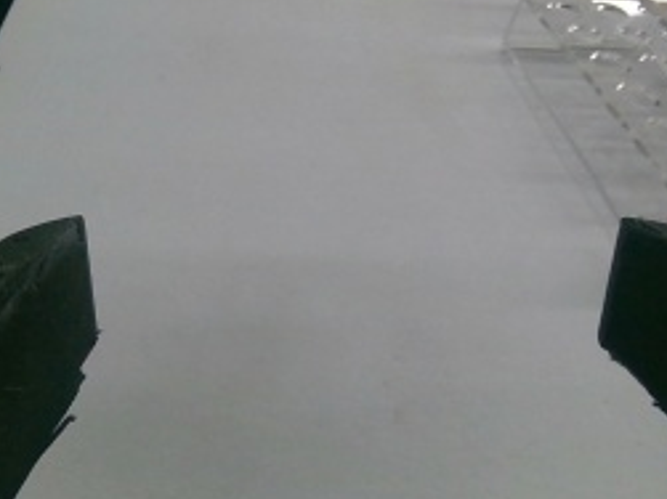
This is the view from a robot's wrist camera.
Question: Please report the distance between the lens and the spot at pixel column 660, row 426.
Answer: 7.1 inches

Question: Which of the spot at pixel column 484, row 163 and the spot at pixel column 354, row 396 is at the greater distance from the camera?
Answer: the spot at pixel column 484, row 163

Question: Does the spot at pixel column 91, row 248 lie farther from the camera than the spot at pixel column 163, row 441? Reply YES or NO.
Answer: YES

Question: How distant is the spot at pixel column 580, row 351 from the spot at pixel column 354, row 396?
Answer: 3.1 inches

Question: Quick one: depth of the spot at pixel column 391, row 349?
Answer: 7.2 inches

